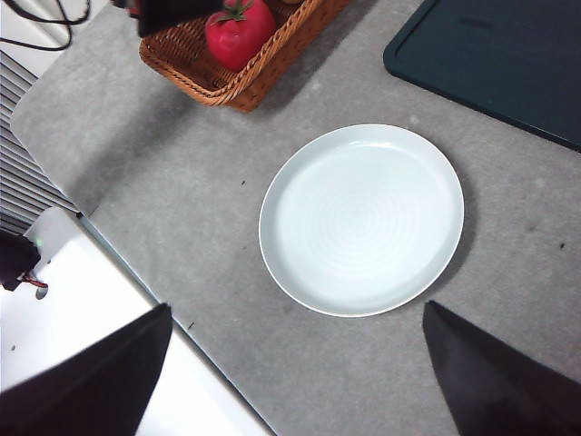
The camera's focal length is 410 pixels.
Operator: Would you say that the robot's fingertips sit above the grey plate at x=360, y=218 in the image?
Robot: No.
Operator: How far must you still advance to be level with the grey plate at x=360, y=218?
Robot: Roughly 24.7 centimetres.
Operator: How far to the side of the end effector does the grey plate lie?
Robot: Right: 5.8 centimetres.
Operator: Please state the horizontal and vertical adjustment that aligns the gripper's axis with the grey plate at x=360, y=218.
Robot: Right: 5.8 centimetres, then down: 6.6 centimetres.
